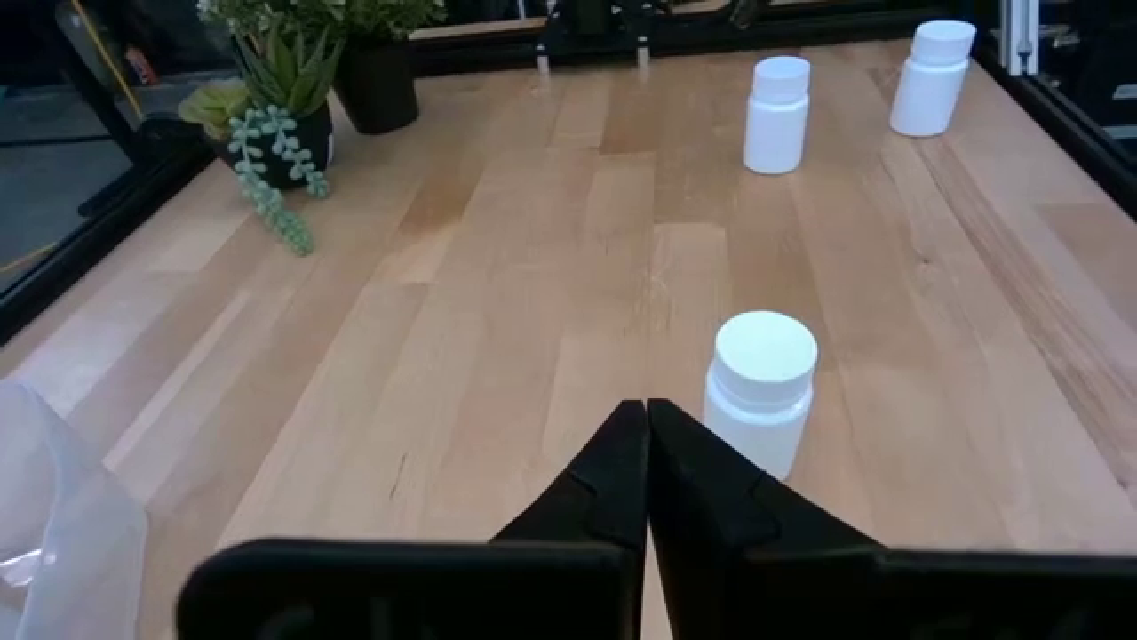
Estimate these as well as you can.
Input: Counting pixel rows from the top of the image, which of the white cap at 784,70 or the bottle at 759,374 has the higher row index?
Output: the bottle
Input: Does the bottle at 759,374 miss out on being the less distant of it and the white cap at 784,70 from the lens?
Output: no
